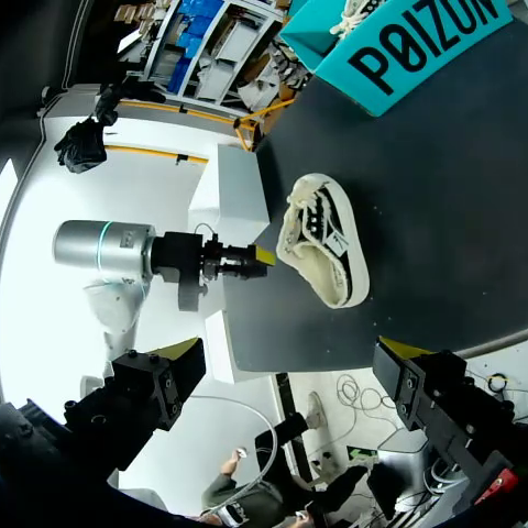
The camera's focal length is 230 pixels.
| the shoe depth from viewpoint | 33.6 cm. |
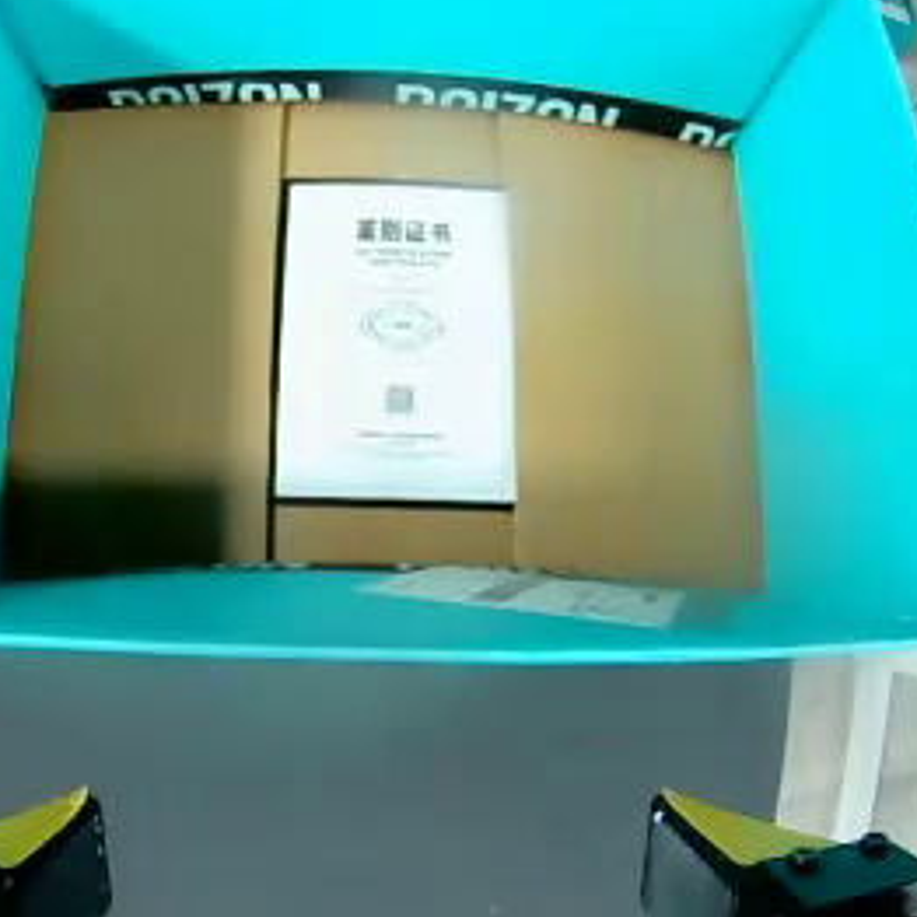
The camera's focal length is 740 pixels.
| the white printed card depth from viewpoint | 34.8 cm. |
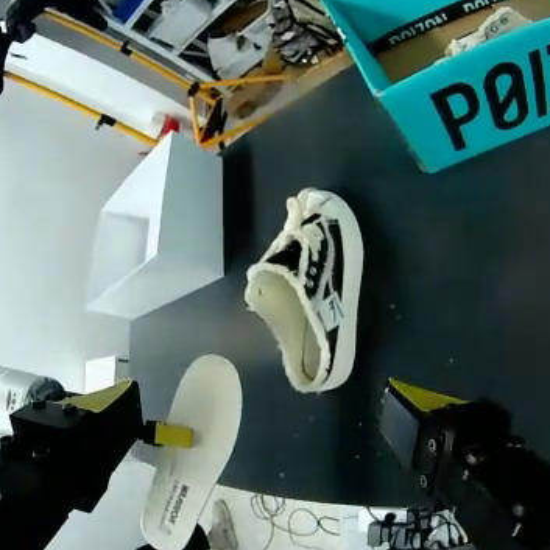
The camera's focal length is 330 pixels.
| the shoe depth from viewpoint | 33.6 cm. |
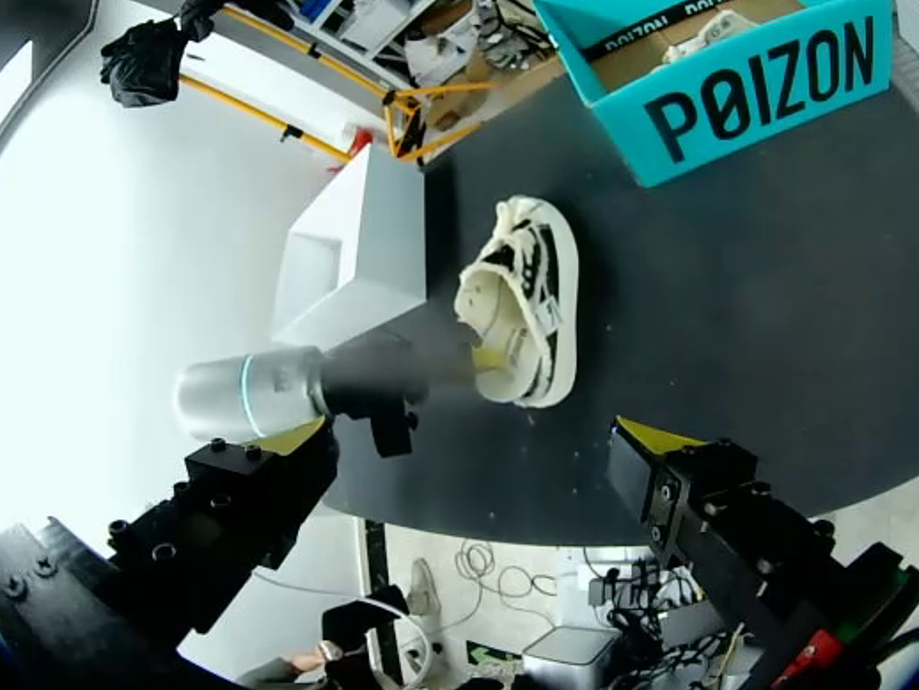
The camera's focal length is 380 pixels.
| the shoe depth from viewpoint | 38.0 cm. |
